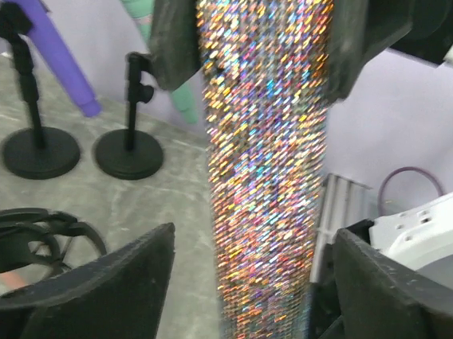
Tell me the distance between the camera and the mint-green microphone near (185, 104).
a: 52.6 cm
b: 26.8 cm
a
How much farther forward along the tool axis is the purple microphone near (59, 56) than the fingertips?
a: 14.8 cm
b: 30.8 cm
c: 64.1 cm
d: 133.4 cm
b
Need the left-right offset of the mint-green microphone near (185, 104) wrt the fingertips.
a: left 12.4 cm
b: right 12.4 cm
a
